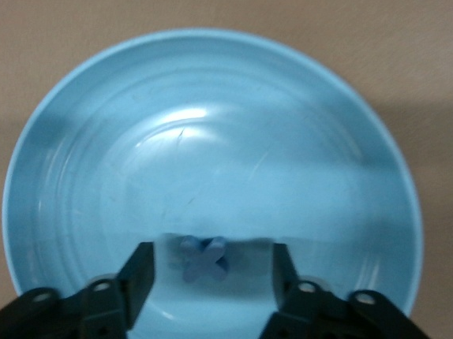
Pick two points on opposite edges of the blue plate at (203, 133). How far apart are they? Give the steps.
True size ≈ 18.7 cm
Edge pixels: (5, 184), (412, 184)
Size in pixels = 412 - 5 = 407 px
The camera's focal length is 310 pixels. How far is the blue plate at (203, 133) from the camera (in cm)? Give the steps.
Depth = focal length × true size / size in pixels = 310 × 18.7 / 407 = 14.2 cm
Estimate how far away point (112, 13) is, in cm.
15.7
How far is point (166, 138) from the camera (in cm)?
16.0
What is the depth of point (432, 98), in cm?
14.8
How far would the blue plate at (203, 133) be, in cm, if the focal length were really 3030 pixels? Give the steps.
Depth = focal length × true size / size in pixels = 3030 × 18.7 / 407 = 139.2 cm
